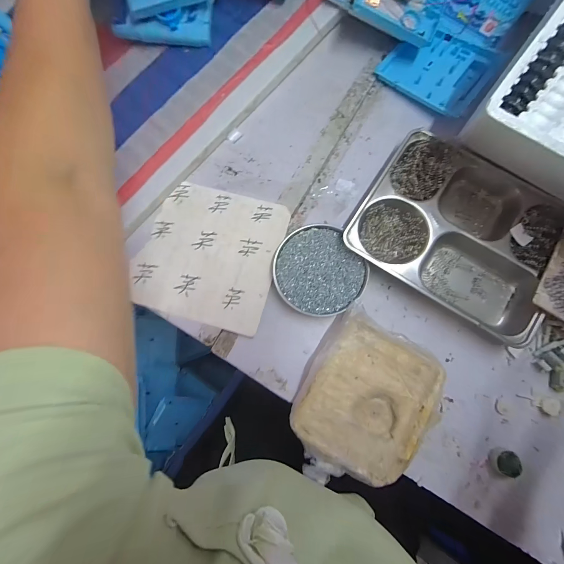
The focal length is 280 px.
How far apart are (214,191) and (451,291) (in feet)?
1.312

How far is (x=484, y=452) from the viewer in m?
0.390

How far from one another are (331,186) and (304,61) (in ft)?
0.733

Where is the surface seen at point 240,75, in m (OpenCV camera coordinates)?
(-0.069, -0.344, 0.474)

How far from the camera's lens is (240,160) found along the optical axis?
47.3 centimetres

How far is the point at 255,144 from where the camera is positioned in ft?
1.565

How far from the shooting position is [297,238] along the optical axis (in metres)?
0.432

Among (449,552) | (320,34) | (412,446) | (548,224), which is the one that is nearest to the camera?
(412,446)

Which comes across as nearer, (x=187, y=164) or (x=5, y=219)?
(x=5, y=219)

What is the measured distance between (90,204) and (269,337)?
28.4cm

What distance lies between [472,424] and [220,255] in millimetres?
438

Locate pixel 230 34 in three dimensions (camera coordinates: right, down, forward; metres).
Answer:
(-0.088, -0.420, 0.482)

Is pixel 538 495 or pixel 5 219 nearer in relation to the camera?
pixel 5 219

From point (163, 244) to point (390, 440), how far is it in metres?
0.437

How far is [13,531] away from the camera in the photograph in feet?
0.358

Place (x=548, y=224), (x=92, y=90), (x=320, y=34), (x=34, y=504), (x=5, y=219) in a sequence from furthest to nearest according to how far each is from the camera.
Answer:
(x=320, y=34) → (x=548, y=224) → (x=92, y=90) → (x=5, y=219) → (x=34, y=504)

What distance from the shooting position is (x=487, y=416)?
399 mm

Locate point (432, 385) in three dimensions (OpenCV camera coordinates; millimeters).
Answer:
(201, 138, 380)

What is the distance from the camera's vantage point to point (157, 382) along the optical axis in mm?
736

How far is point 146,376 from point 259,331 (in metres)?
0.459

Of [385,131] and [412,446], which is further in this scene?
[385,131]

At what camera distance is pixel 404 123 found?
473 millimetres

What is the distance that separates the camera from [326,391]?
384 millimetres
